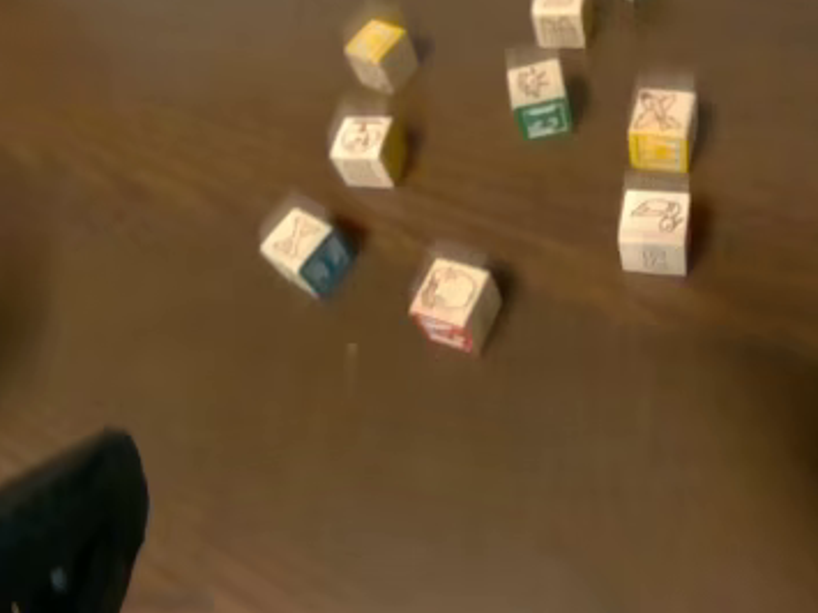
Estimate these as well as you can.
1. the blue-sided cube at pixel (303, 247) less than 170 millimetres from the end effector fingertips
(Y/N)
N
